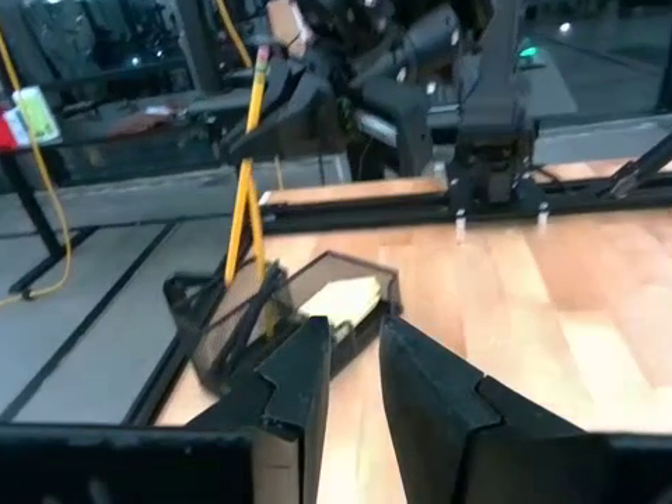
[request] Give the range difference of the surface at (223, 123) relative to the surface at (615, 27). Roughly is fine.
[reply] -88 inches
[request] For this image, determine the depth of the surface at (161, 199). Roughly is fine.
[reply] 128 inches
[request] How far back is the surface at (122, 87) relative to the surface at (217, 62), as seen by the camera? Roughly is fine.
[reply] 89 inches
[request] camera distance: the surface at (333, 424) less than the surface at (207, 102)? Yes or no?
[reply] yes
